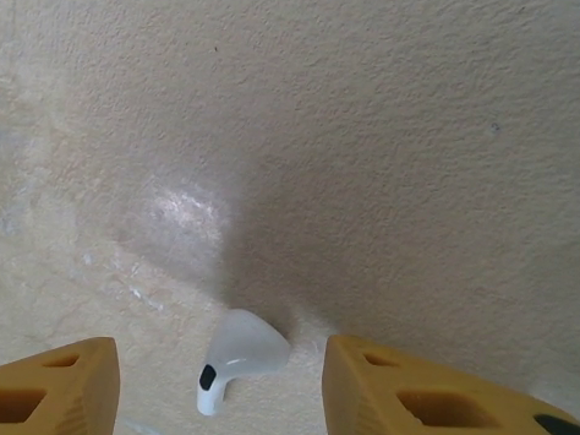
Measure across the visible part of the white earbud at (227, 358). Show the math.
Real span ≈ 1.9 cm
Endpoints: (199, 378), (272, 328)
Span in the image = √((272 − 199)² + (378 − 328)²) = 88 px
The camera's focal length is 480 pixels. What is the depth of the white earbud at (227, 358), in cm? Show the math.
Distance = focal length × real span ÷ span in the image = 480 × 1.9 ÷ 88 = 10.4 cm
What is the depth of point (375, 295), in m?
0.095
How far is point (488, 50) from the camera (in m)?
0.078
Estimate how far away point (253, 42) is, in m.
0.094
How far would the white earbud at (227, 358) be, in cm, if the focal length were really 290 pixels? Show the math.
Distance = focal length × real span ÷ span in the image = 290 × 1.9 ÷ 88 = 6.3 cm
